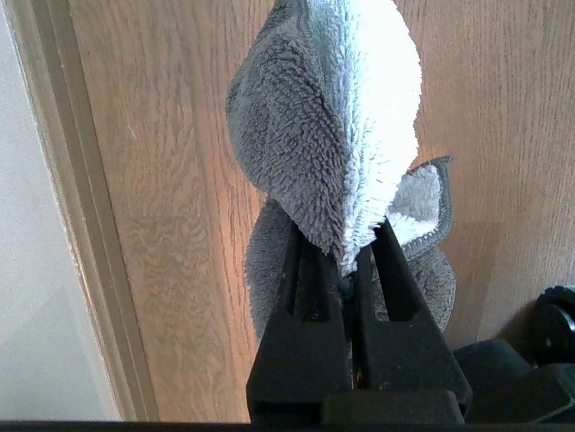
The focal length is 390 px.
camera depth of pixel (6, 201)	0.360 m
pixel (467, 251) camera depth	0.490 m
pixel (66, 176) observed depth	0.433 m
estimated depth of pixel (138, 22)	0.409 m
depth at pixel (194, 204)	0.489 m
